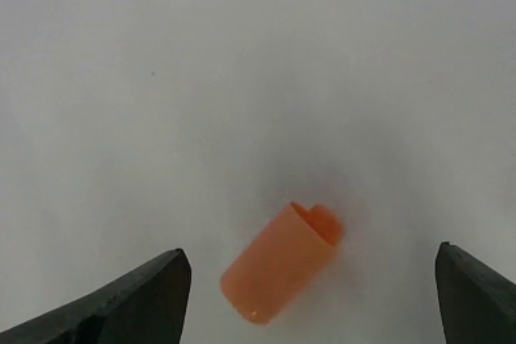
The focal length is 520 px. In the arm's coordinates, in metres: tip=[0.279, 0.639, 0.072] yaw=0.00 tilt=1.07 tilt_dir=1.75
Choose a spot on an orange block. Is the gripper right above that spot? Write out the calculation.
Orange block: pixel (293, 247)
Where the gripper would land: (343, 261)
Error right in the image ≈ -0.014 m
Error up in the image ≈ 0.005 m
Image right, in the arm's axes = (cos(yaw), sin(yaw)) = (cos(0.00), sin(0.00)) = (1.000, 0.000)
Image up, in the arm's axes = (-sin(yaw), cos(yaw)) = (0.000, 1.000)
Move = error right · image right + error up · image up = -0.014 · (1.000, 0.000) + 0.005 · (0.000, 1.000) = (-0.014, 0.005) m
New position = tip + move = (0.279, 0.639) + (-0.014, 0.005) = (0.265, 0.644) m
Length of the move = √((-0.014)² + 0.005²) = 0.015 m
Lined up (within 0.02 m)? 0.015 < 0.02, so yes
